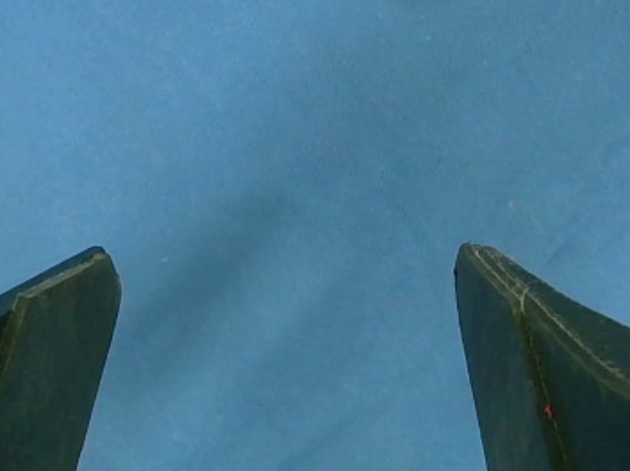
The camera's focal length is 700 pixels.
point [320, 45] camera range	0.23 m
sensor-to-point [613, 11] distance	0.23 m
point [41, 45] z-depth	0.22 m
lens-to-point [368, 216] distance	0.23 m
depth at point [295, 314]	0.23 m
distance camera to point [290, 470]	0.24 m
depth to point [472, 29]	0.23 m
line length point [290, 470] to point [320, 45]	0.14 m
